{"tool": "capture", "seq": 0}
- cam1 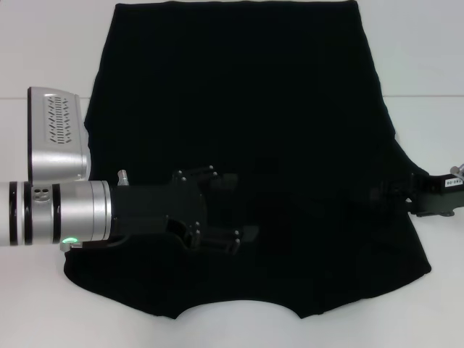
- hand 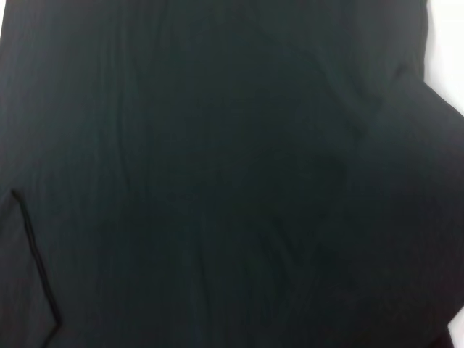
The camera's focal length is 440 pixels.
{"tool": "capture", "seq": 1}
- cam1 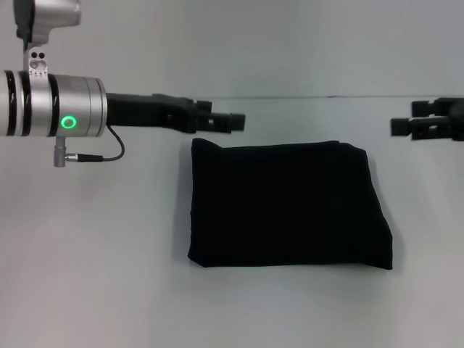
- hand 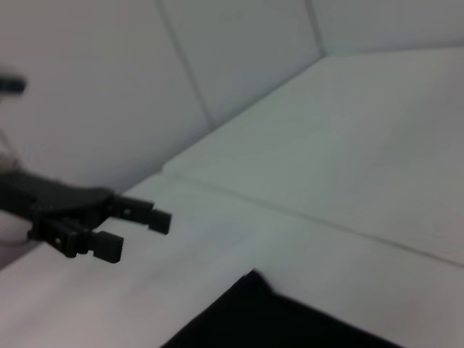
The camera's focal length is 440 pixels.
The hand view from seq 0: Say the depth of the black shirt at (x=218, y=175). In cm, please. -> Depth: 30.1 centimetres.
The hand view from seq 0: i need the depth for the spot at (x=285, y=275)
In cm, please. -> Close to 25.0 centimetres.
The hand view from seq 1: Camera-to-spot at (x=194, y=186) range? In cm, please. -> Estimated at 81.1 centimetres.
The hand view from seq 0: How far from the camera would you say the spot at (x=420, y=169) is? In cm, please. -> About 21.9 centimetres from the camera.
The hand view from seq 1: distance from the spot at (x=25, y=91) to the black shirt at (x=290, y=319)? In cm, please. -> approx 64.0 centimetres
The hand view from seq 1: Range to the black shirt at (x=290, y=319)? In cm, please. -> 45.9 centimetres, roughly.
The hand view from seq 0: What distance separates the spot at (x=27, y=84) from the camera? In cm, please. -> About 52.7 centimetres.
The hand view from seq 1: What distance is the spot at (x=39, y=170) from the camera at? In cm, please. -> It's about 86.3 centimetres away.
